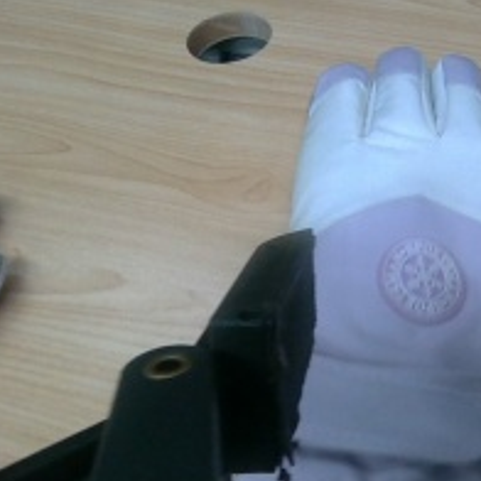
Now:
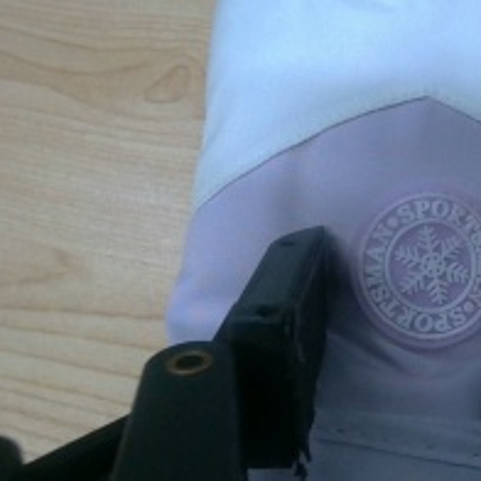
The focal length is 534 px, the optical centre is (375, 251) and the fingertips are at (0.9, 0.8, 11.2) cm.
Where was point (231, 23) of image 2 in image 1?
[312, 159]
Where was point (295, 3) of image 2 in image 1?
[349, 150]
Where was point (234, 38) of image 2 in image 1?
[313, 166]
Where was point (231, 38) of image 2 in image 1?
[312, 166]
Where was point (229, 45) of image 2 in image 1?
[310, 170]
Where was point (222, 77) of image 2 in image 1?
[306, 187]
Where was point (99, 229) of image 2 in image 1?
[215, 279]
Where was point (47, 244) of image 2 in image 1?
[181, 286]
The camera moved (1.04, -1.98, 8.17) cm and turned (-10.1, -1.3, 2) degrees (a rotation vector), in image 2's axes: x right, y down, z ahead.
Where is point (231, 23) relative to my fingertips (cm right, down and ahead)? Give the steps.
Match in image 1: (312, 159)
Lens distortion: small
With the camera's turn undone = (312, 159) rotated by (10.1, 1.3, -2) degrees = (317, 61)
Shift in x = 317 - 231 = 86 px
Pixels from centre = 317 - 375 = -58 px
Depth = (focal length * move right - pixels from centre * move ahead) / shift = (534 * 1.04 - (-58) * 8.17) / 86 = (555.36 - (-473.86)) / 86 = 1029.22 / 86 = 12.0 cm
Right of the camera = (x - centre x) * depth / focal length = (231 - 375) * 12.0 / 534 = -3.2 cm
Down from the camera = (y - centre y) * depth / focal length = (23 - 251) * 12.0 / 534 = -5.1 cm
From the fingertips = (right, down, depth) - fingertips = (-3.2, -5.1, 12.0) - (0.9, 0.8, 11.2) = (-4.1, -5.9, 0.8) cm
Between the fingers? no
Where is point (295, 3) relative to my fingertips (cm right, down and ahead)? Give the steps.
Match in image 1: (349, 150)
Lens distortion: small
With the camera's turn undone = (349, 150) rotated by (10.1, 1.3, -2) degrees = (355, 49)
Shift in x = 355 - 295 = 60 px
Pixels from centre = 355 - 375 = -20 px
Depth = (focal length * move right - pixels from centre * move ahead) / shift = (534 * 1.04 - (-20) * 8.17) / 60 = (555.36 - (-163.4)) / 60 = 718.76 / 60 = 12.0 cm
Right of the camera = (x - centre x) * depth / focal length = (295 - 375) * 12.0 / 534 = -1.8 cm
Down from the camera = (y - centre y) * depth / focal length = (3 - 251) * 12.0 / 534 = -5.6 cm
From the fingertips = (right, down, depth) - fingertips = (-1.8, -5.6, 12.0) - (0.9, 0.8, 11.2) = (-2.7, -6.4, 0.8) cm
Between the fingers? no
